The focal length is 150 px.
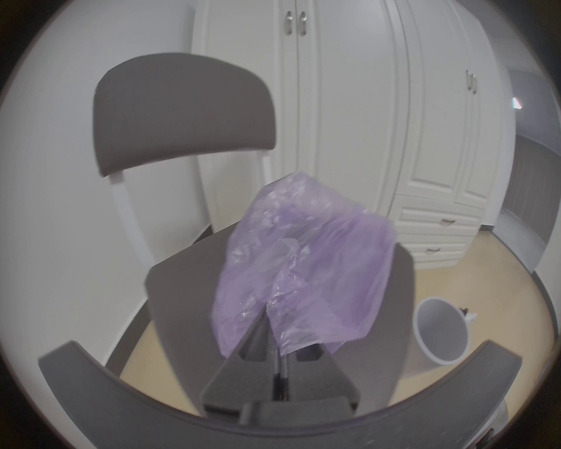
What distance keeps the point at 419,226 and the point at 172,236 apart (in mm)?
1222

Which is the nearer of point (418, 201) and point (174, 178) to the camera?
point (418, 201)

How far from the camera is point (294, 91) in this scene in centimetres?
38.9

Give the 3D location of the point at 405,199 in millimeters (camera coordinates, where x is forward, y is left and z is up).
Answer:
(515, -522, 108)

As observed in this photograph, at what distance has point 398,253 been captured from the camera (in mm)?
238

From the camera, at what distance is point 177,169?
67.5 centimetres

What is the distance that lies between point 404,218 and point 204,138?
2.532 feet

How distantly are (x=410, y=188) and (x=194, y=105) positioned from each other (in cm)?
74.0

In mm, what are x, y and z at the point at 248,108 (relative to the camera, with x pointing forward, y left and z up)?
(277, 70, 253)

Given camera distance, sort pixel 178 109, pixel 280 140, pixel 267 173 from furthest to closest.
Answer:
pixel 280 140, pixel 267 173, pixel 178 109

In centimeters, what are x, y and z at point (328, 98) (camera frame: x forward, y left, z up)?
(38.8, -15.4, 40.9)

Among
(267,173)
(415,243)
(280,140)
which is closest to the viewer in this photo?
(267,173)

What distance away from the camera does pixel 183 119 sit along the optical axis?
0.614 feet

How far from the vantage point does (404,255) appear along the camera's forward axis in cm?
23.5

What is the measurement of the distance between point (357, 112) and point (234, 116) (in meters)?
0.406

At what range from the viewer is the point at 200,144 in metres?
0.227

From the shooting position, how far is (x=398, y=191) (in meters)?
0.505

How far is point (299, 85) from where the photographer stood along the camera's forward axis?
377 mm

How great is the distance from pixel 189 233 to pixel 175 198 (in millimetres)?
217

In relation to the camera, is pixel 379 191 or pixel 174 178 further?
pixel 174 178

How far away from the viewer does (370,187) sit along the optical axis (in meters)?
0.518

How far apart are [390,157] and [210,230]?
1.072 m
